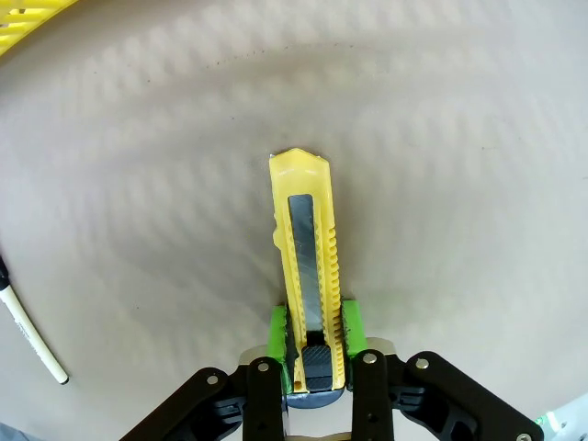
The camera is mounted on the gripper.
Question: Q: distance between the utility knife at pixel [308, 276] and the spot at pixel [270, 29]? Reply in plain English.
Answer: Close to 9.6 cm.

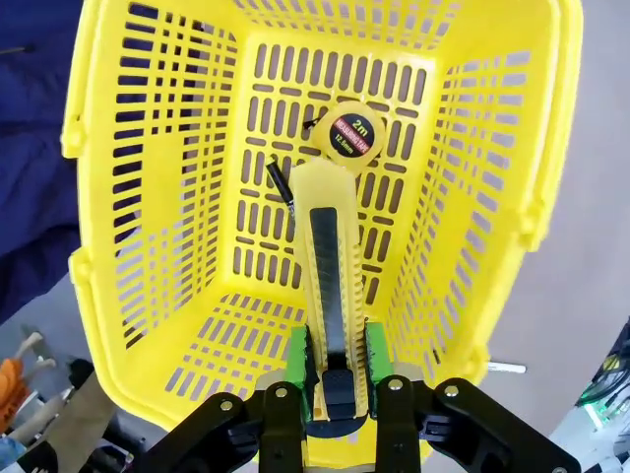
Question: Q: distance between the yellow-and-black utility knife at pixel [330, 287] and the spot at pixel [359, 73]? Reply in plain English.
Answer: Close to 25.2 cm.

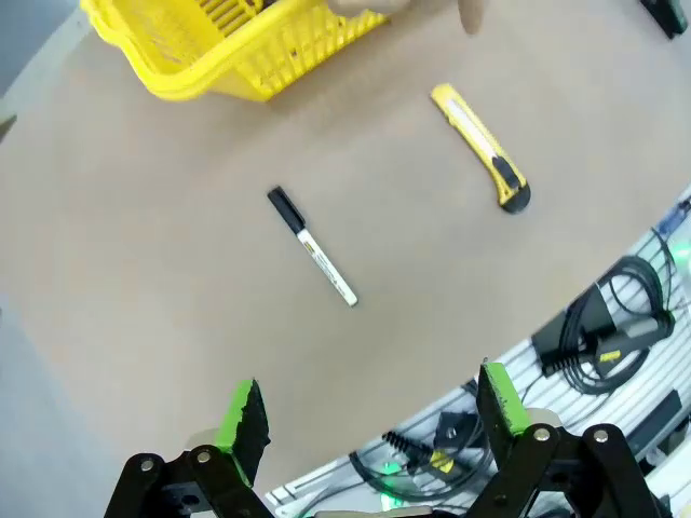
Question: Q: distance between the table at pixel [130, 324] and the utility knife at pixel [481, 147]? Reply in plain English.
Answer: Close to 42.7 cm.

